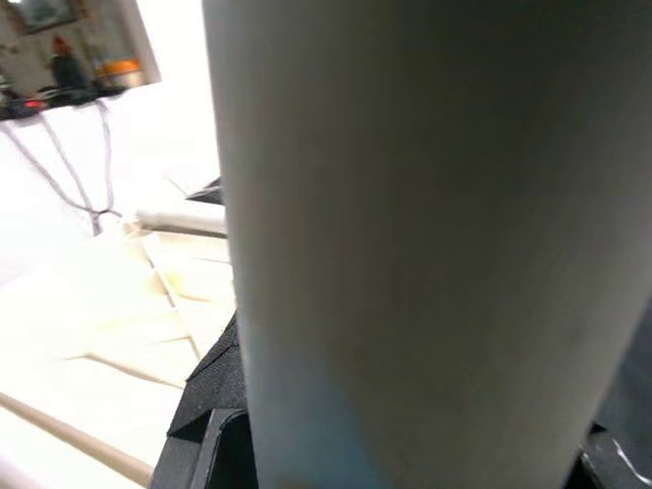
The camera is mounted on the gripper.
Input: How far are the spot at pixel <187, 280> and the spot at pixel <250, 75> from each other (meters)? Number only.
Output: 0.388
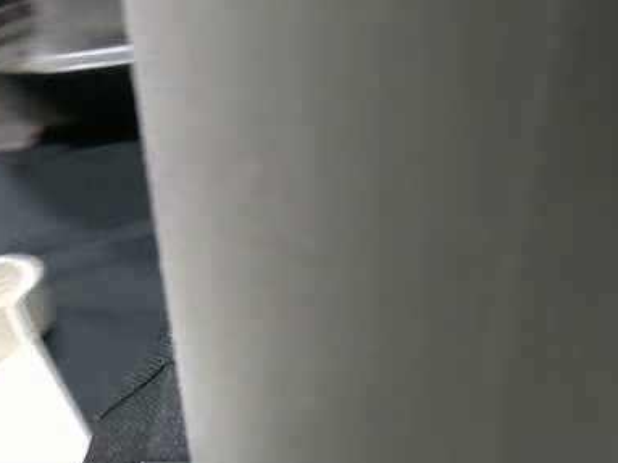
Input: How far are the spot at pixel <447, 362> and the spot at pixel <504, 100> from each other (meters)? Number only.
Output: 0.021
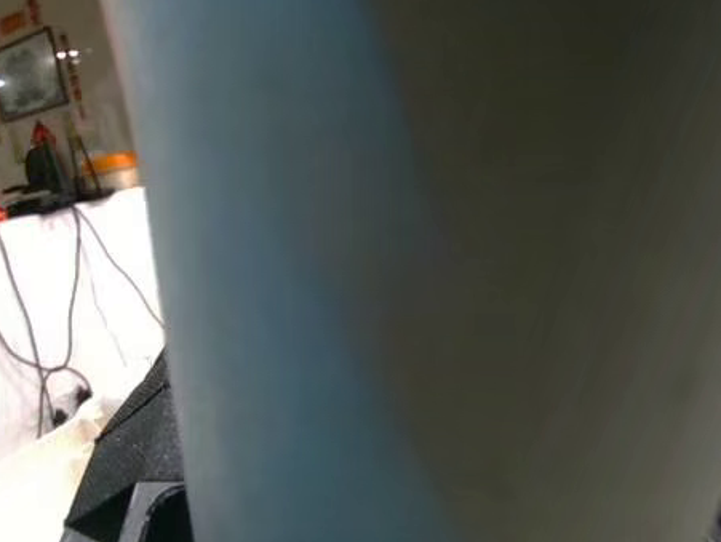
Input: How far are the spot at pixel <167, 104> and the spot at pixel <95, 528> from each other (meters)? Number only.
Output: 0.047
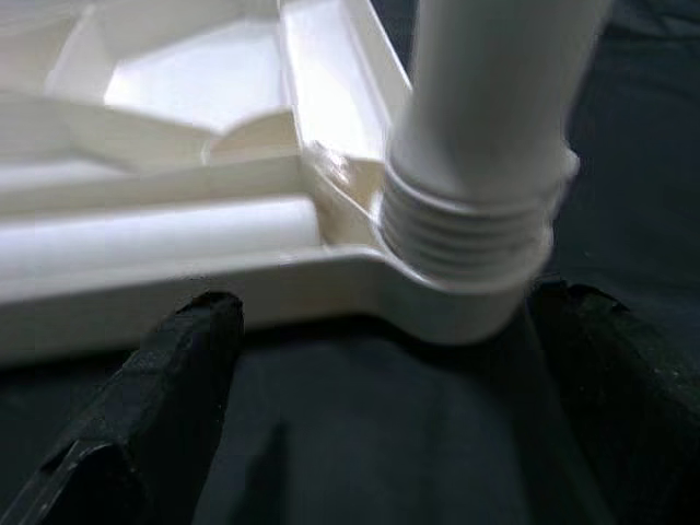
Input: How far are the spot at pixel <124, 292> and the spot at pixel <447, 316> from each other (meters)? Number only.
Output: 0.093
